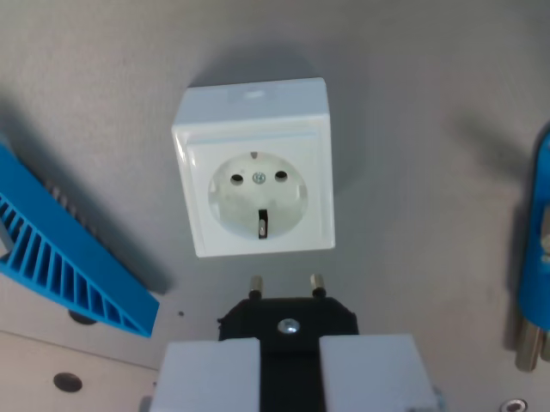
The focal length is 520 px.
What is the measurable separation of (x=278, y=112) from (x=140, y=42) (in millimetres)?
74

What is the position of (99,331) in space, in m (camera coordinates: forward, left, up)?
(0.308, 0.105, -0.072)

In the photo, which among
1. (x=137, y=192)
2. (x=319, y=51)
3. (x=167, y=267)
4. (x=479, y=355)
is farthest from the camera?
(x=479, y=355)

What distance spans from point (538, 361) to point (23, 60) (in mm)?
328

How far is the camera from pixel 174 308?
29.9 cm

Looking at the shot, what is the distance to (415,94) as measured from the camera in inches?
9.38

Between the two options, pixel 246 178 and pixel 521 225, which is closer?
pixel 246 178

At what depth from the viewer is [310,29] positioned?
0.224m

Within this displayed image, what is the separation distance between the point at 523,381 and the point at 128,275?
0.825ft

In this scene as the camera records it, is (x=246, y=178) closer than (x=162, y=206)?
Yes

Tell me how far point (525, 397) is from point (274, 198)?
9.20 inches

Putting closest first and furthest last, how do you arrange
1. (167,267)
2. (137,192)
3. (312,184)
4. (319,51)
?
(312,184) < (319,51) < (137,192) < (167,267)

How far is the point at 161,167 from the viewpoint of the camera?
0.834 ft

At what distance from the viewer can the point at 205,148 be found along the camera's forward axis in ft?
0.639

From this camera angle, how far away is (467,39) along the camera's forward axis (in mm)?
227

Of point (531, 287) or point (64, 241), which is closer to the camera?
point (64, 241)

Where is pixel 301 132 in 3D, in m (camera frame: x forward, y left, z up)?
(0.195, -0.009, 0.029)

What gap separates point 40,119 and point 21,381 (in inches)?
7.12

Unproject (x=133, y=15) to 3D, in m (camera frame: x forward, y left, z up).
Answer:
(0.221, 0.061, 0.082)

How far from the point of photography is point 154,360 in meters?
0.319

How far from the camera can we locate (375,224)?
27.2 centimetres

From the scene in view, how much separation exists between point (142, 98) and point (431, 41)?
131 millimetres

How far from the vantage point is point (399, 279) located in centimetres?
29.0
